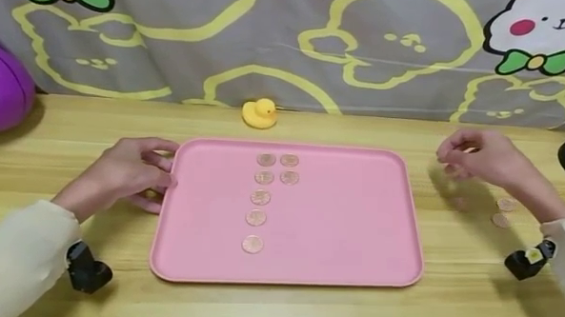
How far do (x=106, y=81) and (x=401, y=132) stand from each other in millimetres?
425

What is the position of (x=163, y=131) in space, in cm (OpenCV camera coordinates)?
(-16.4, -4.0, 64.0)

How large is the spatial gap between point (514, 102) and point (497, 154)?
0.782ft

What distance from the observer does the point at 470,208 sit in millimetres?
568

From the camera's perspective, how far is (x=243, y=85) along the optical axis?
2.103ft

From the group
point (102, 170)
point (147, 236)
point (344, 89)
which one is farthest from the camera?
point (344, 89)

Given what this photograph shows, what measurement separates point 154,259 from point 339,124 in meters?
0.331

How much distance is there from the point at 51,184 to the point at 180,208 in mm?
153

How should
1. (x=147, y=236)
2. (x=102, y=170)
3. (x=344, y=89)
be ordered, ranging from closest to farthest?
(x=102, y=170), (x=147, y=236), (x=344, y=89)

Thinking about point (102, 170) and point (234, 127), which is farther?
point (234, 127)

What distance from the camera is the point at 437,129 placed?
669mm

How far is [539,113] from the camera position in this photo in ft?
2.139

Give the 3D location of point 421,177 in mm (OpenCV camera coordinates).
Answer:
(193, 28, 599)

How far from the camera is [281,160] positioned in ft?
1.983

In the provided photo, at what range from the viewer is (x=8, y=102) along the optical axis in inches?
21.97

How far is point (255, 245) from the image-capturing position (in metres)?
0.513

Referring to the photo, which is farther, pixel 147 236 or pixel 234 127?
pixel 234 127

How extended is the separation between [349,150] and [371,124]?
76mm

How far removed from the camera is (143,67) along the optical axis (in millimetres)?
616

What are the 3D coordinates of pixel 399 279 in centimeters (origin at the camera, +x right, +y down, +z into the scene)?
(13.0, 15.0, 47.8)

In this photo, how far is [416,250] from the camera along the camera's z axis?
20.01 inches

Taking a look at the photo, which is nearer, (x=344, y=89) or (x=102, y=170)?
(x=102, y=170)

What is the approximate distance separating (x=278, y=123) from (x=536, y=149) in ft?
1.319
